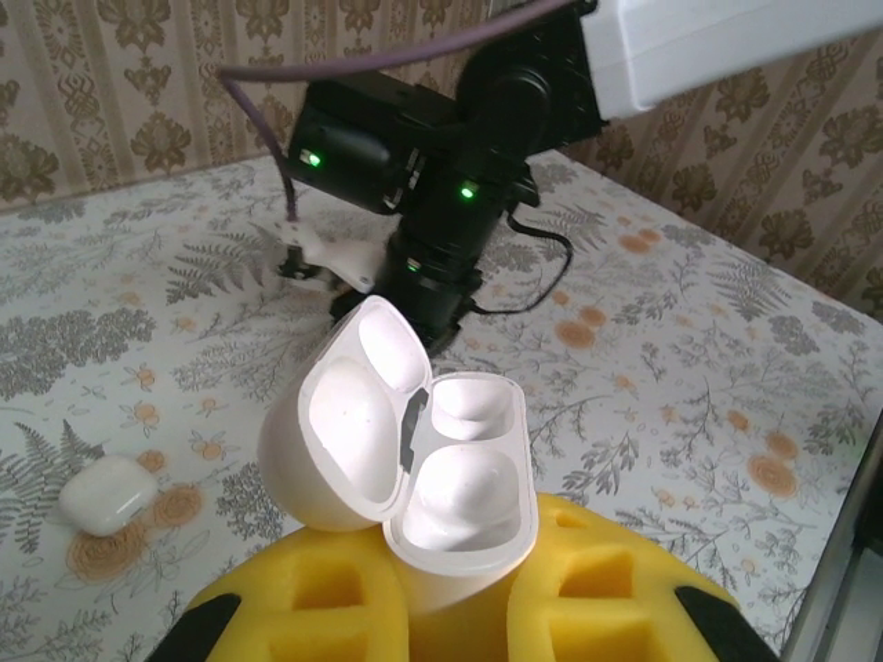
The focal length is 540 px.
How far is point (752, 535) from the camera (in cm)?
39.1
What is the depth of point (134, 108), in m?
0.580
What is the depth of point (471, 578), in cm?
6.5
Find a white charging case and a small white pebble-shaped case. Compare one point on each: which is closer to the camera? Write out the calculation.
White charging case: at (373, 442), depth ≈ 7.8 cm
Small white pebble-shaped case: at (115, 488), depth ≈ 31.9 cm
Compare the depths: 7.8 < 31.9
Closer to the camera: white charging case
